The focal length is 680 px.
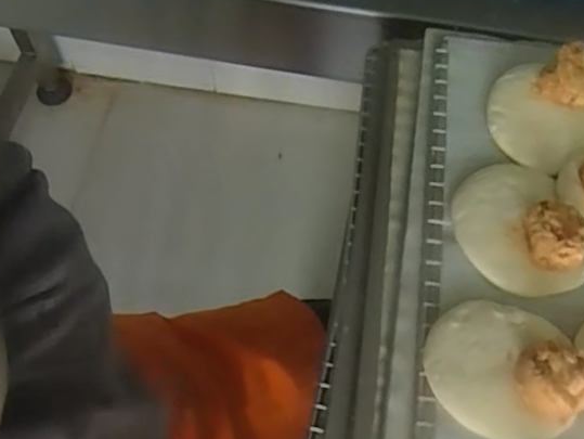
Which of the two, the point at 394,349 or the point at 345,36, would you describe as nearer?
the point at 394,349

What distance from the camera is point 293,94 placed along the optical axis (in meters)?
1.451

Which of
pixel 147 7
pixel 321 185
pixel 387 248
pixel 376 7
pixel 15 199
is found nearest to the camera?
pixel 15 199

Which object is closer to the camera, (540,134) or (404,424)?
(404,424)

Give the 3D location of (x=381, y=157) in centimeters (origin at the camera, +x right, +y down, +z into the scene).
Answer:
(6.4, -4.4, 48.0)

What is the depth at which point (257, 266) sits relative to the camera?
1369 mm

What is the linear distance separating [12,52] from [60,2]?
0.943 meters

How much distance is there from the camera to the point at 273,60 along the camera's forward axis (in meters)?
0.681

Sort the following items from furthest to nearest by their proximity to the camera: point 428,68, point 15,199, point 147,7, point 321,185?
point 321,185
point 147,7
point 428,68
point 15,199

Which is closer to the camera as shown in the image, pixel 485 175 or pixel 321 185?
pixel 485 175

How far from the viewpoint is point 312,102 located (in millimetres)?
1444

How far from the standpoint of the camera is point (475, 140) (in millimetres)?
461

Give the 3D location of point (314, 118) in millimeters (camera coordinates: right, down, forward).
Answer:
(49, -218, 1446)

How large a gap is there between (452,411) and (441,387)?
0.046ft

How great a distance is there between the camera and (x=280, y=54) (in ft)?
2.197

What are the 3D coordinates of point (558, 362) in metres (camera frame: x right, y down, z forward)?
(0.145, 0.077, 0.374)

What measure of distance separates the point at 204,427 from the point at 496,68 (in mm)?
356

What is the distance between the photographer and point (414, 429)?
394 mm

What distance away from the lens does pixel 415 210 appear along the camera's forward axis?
450 mm

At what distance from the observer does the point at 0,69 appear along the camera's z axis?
5.075 feet

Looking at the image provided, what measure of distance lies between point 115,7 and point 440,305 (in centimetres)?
43.5

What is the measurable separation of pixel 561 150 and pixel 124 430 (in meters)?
0.326

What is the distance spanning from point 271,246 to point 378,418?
0.989 metres
